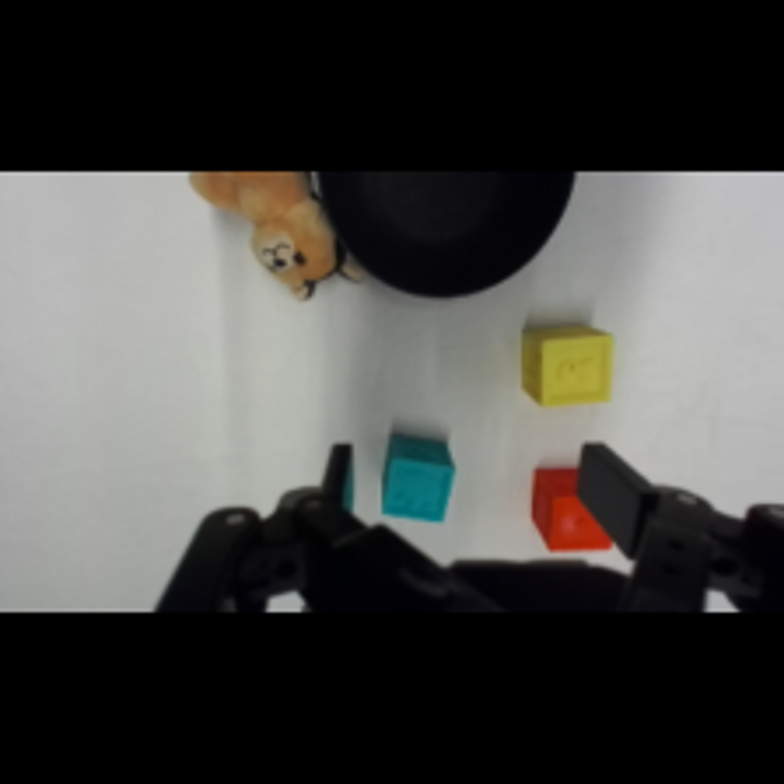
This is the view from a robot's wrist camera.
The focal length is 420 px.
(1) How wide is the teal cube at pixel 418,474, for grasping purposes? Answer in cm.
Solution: 5.5 cm.
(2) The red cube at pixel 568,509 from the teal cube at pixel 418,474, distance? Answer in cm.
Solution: 13.6 cm.
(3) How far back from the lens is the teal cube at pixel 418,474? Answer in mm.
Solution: 369 mm.
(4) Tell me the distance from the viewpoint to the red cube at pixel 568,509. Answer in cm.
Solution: 37.3 cm.
